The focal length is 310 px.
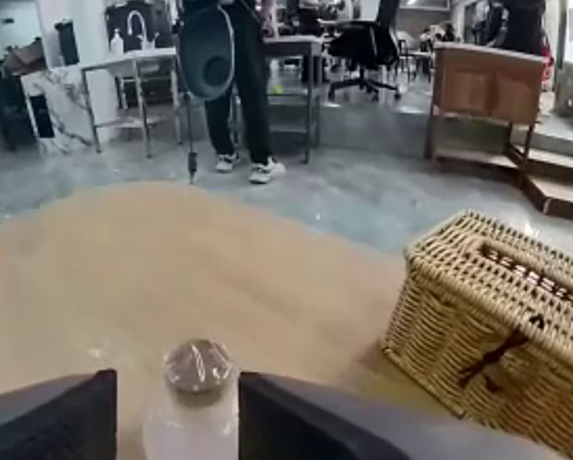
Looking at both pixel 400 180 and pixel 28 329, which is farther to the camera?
pixel 400 180

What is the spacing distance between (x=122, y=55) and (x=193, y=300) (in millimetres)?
2432

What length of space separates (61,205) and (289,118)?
6.431 ft

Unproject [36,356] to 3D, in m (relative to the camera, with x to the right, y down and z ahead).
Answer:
(-0.228, 0.127, 0.225)

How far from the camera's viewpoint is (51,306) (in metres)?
0.283

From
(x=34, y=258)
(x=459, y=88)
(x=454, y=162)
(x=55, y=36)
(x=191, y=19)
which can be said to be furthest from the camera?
(x=55, y=36)

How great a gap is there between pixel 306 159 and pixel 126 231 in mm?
1839

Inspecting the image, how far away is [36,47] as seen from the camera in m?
2.691

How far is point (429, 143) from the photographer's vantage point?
224.6 centimetres

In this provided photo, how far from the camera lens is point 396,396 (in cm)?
25.2

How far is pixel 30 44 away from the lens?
2656mm

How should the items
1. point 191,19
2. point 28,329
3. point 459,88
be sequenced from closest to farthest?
point 28,329 < point 191,19 < point 459,88

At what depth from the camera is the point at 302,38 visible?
72.78 inches

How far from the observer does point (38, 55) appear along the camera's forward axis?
8.782 feet

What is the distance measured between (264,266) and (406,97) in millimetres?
3232

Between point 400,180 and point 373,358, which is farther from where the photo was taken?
point 400,180

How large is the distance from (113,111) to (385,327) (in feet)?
10.919

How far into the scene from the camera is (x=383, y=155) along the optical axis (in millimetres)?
2360

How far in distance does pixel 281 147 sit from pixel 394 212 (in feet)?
3.487

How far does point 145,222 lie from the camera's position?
45.7 cm

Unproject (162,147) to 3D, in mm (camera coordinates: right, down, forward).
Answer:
(-1038, -726, 2518)

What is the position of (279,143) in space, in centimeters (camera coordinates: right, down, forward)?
(-3.7, -63.7, 233.1)

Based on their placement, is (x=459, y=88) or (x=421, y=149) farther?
(x=421, y=149)
